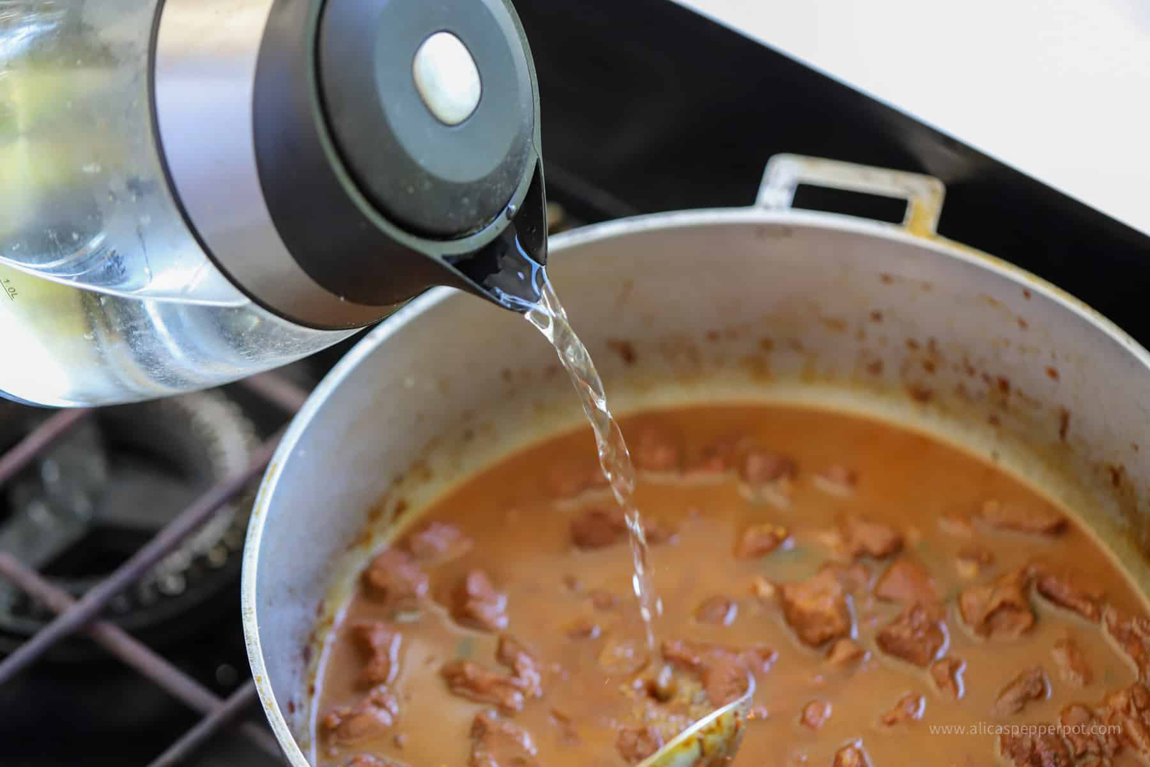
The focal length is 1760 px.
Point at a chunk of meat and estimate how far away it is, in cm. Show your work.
Position in the image: (1021, 518)
Edges: (980, 512), (1065, 523)
Size in pixels = √((1065 - 980)² + (523 - 512)²) = 86 px
Physical size ≈ 3.5 cm
Depth = focal length × physical size / size in pixels = 1760 × 3.5 / 86 = 71.6 cm
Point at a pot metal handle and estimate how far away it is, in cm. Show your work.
Position in the image: (853, 182)
Edges: (764, 172), (941, 200)
Size in pixels = √((941 - 764)² + (200 - 172)²) = 179 px
Physical size ≈ 7.3 cm
Depth = focal length × physical size / size in pixels = 1760 × 7.3 / 179 = 71.8 cm
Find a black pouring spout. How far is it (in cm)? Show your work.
Position in the image: (511, 255)
Edges: (489, 300), (542, 162)
Size in pixels = √((542 - 489)² + (300 - 162)²) = 148 px
Physical size ≈ 4.7 cm
Depth = focal length × physical size / size in pixels = 1760 × 4.7 / 148 = 55.9 cm
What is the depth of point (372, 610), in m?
0.725
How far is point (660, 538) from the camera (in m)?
0.734
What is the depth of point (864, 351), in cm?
77.0
